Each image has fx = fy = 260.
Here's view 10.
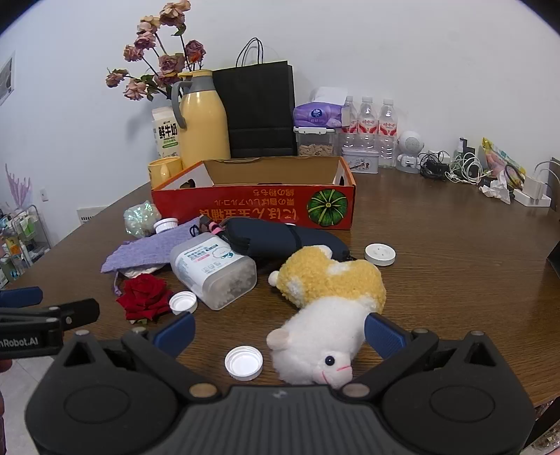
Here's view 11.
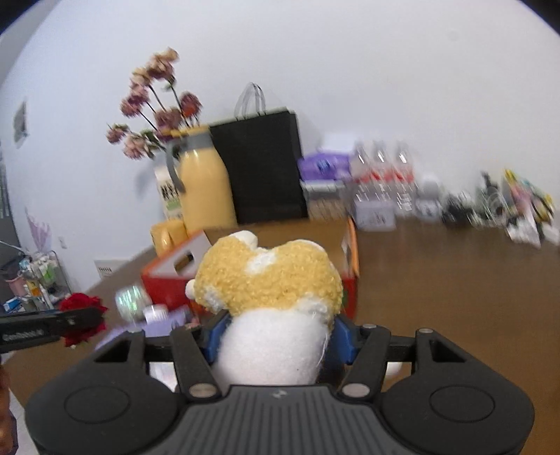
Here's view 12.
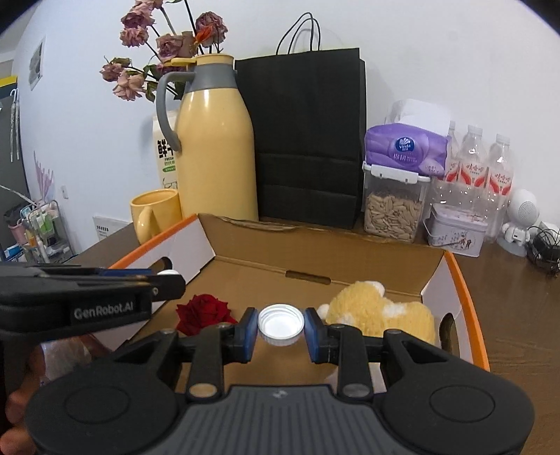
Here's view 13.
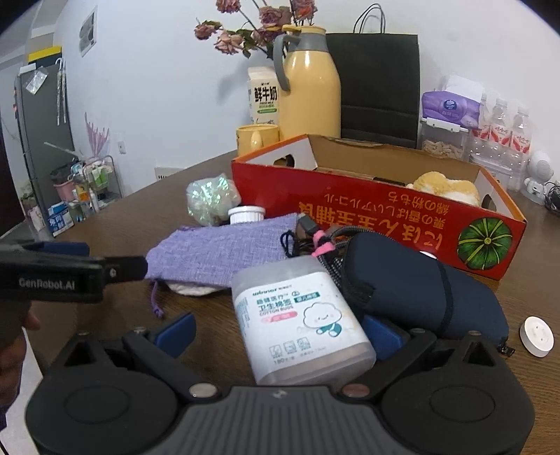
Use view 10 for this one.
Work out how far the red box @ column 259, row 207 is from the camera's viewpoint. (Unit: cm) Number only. 38.3
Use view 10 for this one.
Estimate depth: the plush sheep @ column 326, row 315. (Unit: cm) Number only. 17.9
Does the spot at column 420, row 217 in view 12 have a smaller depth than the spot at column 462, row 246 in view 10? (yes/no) no
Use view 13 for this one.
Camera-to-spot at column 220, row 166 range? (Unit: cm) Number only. 54.6
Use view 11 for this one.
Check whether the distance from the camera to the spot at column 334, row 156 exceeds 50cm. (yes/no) yes
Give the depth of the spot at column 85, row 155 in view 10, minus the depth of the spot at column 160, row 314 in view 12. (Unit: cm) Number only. 67.8
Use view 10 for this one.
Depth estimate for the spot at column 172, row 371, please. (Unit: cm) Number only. 6.2
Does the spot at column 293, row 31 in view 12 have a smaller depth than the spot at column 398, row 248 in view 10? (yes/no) no
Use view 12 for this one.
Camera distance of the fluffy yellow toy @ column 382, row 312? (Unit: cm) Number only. 19.6
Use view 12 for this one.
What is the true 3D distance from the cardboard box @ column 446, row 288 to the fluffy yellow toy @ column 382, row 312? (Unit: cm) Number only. 8.8
